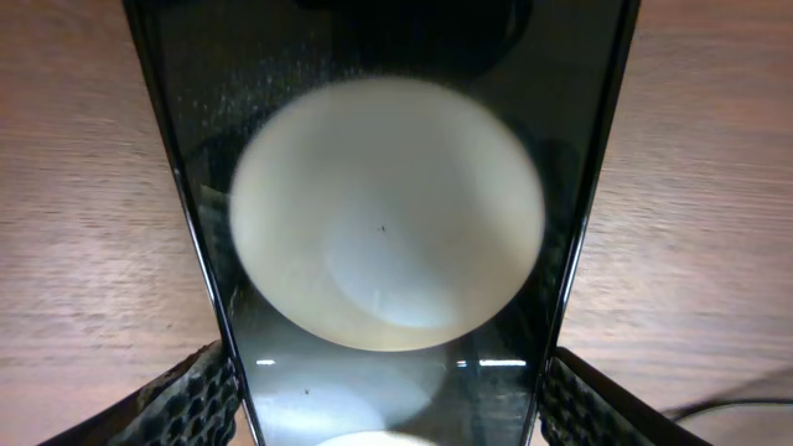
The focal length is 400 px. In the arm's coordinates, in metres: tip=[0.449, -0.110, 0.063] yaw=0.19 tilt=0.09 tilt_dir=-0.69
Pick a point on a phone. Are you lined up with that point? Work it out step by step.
Phone: at (238, 55)
Going straight down, the gripper lands at: (393, 365)
Offset right in the picture ≈ -0.023 m
Offset up in the picture ≈ 0.069 m
Picture right, in the arm's axes = (cos(yaw), sin(yaw)) = (cos(0.19), sin(0.19)) = (0.982, 0.189)
Picture up, in the arm's axes = (-sin(yaw), cos(yaw)) = (-0.189, 0.982)
Move = offset right × picture right + offset up × picture up = -0.023 × (0.982, 0.189) + 0.069 × (-0.189, 0.982) = (-0.036, 0.063) m
Goal = tip + move = (0.449, -0.110) + (-0.036, 0.063) = (0.413, -0.047) m
Length of the move = √((-0.036)² + 0.063²) = 0.073 m
Lined up (within 0.02 m)? 0.073 ≥ 0.02, so no
